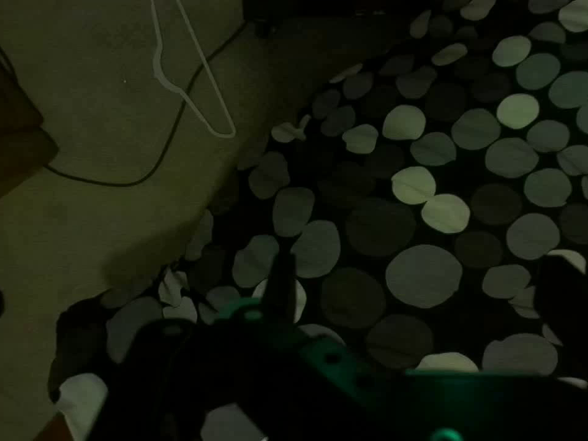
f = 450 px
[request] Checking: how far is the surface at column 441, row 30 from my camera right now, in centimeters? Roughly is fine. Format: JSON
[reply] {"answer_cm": 60}
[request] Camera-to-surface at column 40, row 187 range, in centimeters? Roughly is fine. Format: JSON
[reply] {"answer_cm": 142}
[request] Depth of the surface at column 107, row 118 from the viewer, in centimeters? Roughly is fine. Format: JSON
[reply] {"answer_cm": 133}
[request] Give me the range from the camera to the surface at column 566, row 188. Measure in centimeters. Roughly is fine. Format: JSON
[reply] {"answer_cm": 48}
